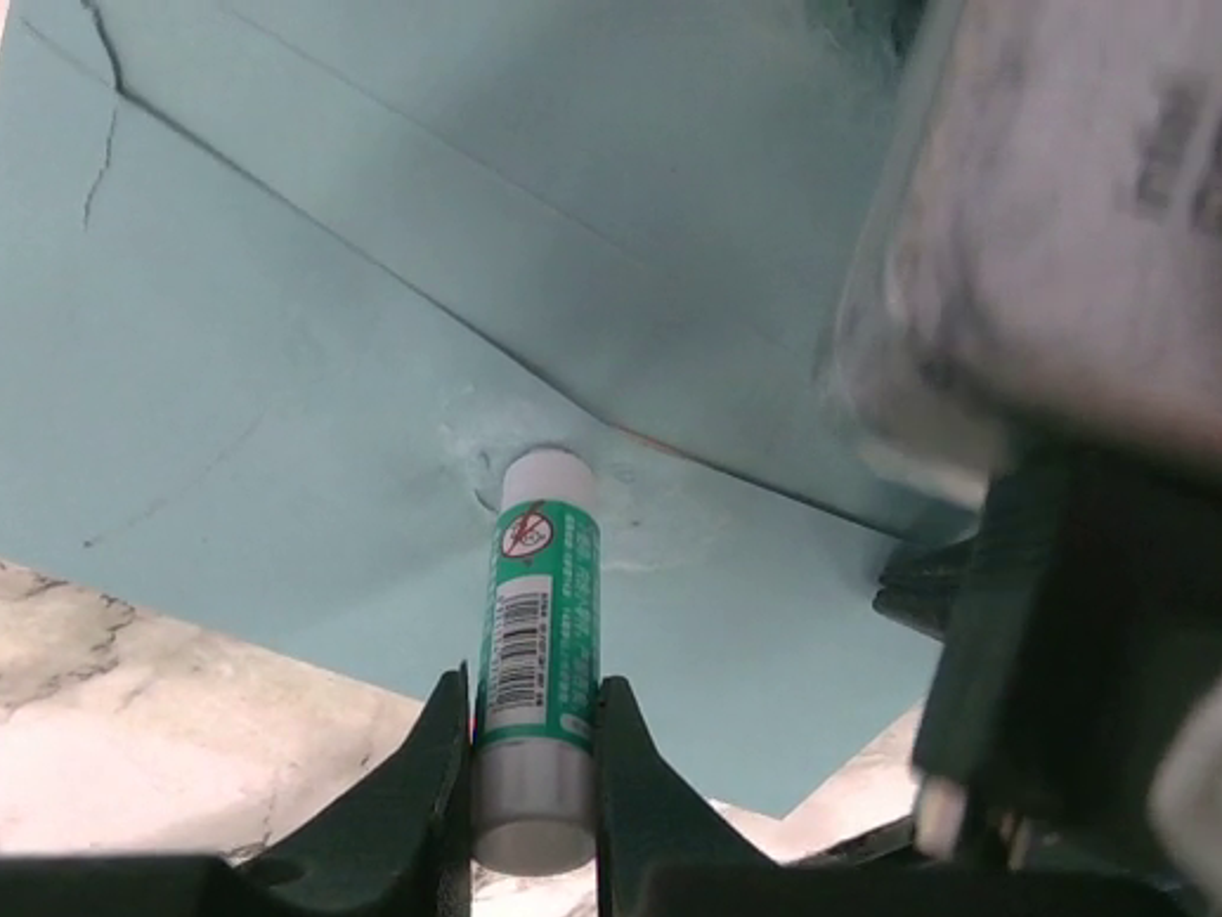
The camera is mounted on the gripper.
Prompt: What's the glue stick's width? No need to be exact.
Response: 0.02 m

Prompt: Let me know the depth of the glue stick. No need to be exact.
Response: 0.14 m

